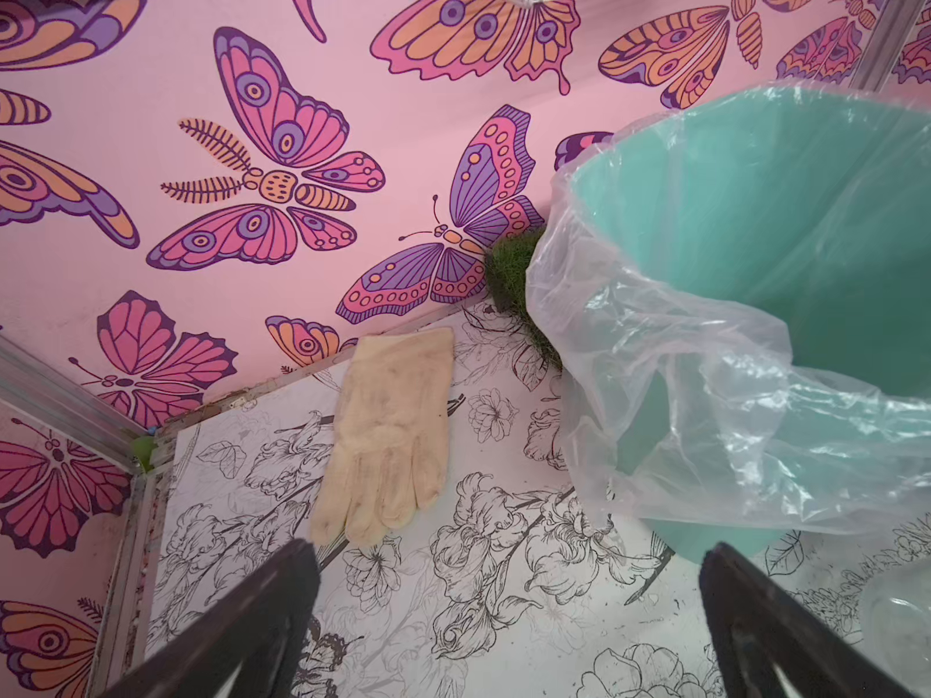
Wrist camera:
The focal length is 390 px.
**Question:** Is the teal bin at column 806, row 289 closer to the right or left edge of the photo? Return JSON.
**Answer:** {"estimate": "right"}

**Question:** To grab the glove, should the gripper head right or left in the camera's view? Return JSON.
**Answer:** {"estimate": "left"}

